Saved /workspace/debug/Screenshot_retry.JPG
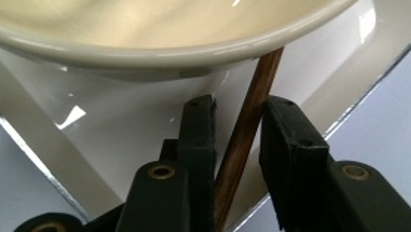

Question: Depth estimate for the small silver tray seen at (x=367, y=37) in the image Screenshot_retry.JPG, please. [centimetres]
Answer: Looks like 13.6cm.

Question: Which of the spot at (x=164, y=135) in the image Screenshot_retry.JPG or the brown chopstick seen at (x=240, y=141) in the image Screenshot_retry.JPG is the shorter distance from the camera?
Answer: The brown chopstick seen at (x=240, y=141) in the image Screenshot_retry.JPG, I think.

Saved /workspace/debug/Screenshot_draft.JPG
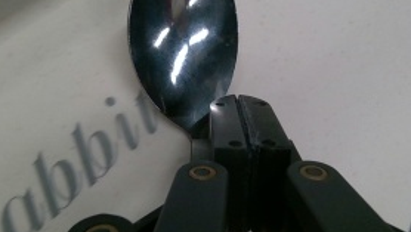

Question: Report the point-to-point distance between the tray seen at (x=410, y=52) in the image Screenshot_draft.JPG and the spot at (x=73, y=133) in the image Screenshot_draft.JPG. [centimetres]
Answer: They're about 14.3cm apart.

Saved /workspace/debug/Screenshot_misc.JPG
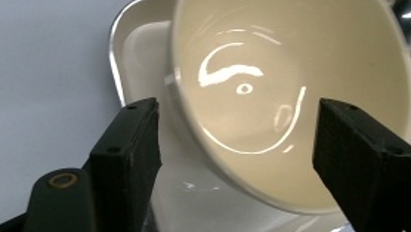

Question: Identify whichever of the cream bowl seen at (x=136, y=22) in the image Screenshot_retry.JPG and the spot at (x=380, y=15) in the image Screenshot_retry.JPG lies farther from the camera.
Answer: It would be the spot at (x=380, y=15) in the image Screenshot_retry.JPG.

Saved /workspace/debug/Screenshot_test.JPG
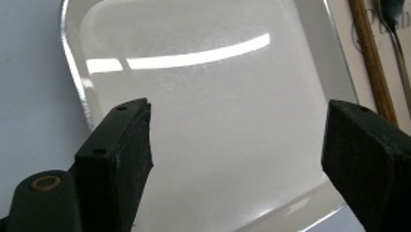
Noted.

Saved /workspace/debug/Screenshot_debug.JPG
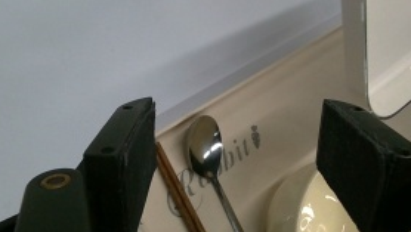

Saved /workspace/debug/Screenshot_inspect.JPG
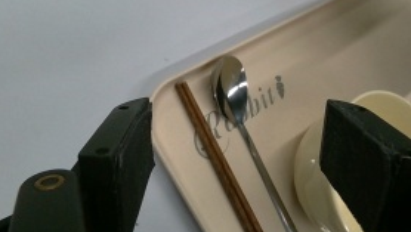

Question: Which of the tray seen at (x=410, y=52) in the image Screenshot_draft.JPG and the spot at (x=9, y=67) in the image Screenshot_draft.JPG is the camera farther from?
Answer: It would be the tray seen at (x=410, y=52) in the image Screenshot_draft.JPG.

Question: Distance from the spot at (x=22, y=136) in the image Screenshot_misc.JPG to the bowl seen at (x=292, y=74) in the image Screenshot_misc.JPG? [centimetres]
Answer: Roughly 15.0cm.

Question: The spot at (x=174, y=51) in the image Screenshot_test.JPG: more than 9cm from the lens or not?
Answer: yes

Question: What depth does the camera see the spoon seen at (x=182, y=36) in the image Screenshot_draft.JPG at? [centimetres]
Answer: Looks like 8.9cm.

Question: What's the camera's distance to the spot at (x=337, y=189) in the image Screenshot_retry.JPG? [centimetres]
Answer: 6.5cm from the camera.

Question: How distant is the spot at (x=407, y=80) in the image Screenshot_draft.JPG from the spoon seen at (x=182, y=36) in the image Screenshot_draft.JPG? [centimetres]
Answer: Just about 10.9cm.

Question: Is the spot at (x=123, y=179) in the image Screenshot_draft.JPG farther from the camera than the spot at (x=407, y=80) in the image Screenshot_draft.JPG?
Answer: no

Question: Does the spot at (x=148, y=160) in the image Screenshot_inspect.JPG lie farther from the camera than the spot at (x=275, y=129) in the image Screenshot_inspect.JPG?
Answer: no

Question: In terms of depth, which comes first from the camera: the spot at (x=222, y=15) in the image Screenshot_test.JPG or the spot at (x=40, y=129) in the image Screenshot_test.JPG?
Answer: It looks like the spot at (x=40, y=129) in the image Screenshot_test.JPG is nearer.

